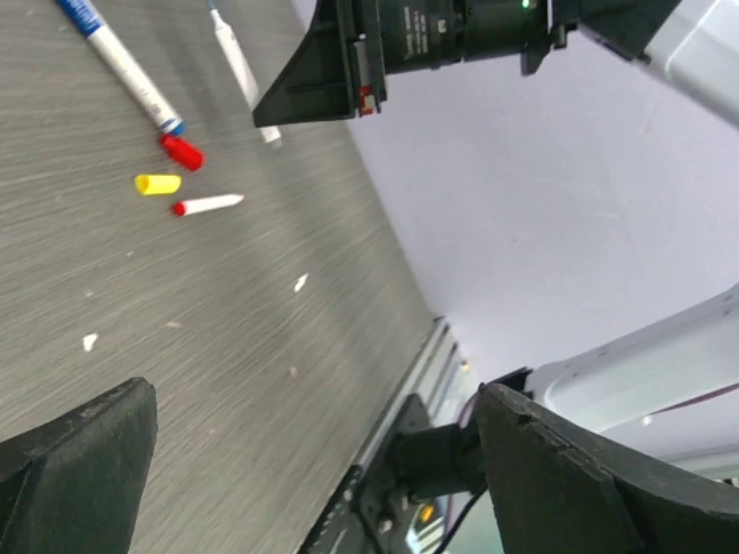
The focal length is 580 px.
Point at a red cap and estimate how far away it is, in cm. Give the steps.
Pixel: (185, 153)
Edge pixels: (161, 138), (201, 164)
Size in the image = √((201 - 161)² + (164 - 138)²) = 48 px
True size ≈ 3.2 cm
Distance from the camera = focal length × true size / size in the image = 580 × 3.2 / 48 = 38.7 cm
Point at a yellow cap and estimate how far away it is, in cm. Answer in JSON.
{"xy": [153, 185], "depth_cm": 37.2}
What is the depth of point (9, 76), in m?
0.312
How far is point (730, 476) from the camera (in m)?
0.757
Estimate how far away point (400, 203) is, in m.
0.759
